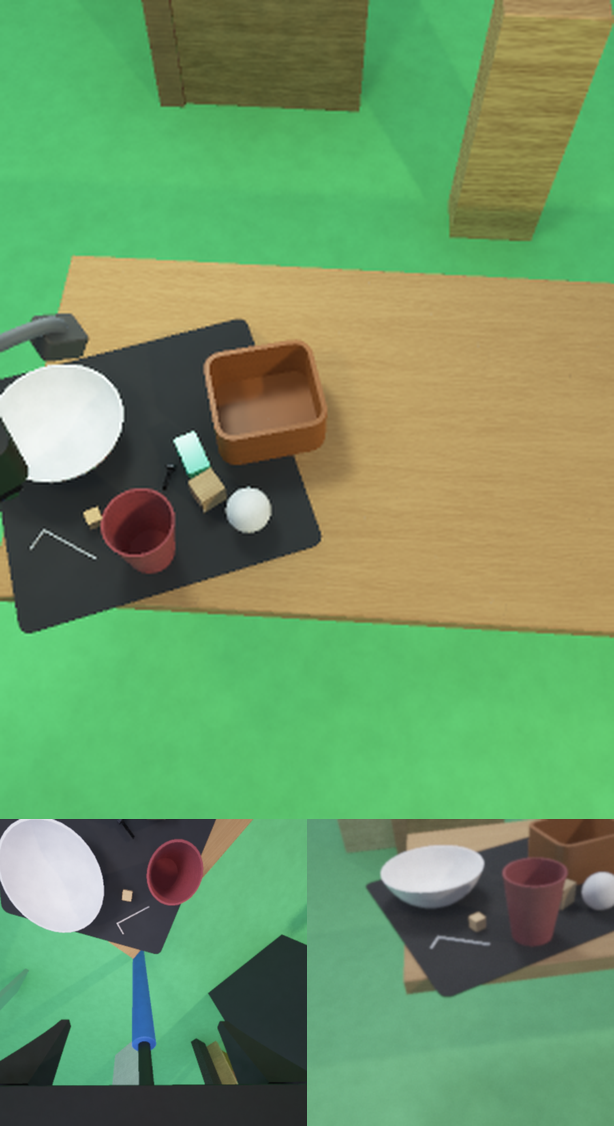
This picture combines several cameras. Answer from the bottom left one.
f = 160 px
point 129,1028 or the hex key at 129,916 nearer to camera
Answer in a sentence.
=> Between point 129,1028 and the hex key at 129,916, the one closer to the camera is the hex key at 129,916.
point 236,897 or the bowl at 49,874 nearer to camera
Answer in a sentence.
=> Between point 236,897 and the bowl at 49,874, the one closer to the camera is the bowl at 49,874.
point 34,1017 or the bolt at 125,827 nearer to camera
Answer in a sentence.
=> Between point 34,1017 and the bolt at 125,827, the one closer to the camera is the bolt at 125,827.
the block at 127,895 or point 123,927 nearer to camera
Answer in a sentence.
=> Between the block at 127,895 and point 123,927, the one closer to the camera is the block at 127,895.
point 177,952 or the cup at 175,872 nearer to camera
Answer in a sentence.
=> Between point 177,952 and the cup at 175,872, the one closer to the camera is the cup at 175,872.
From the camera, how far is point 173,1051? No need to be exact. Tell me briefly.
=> Point 173,1051 sits 2.14 m from the camera.
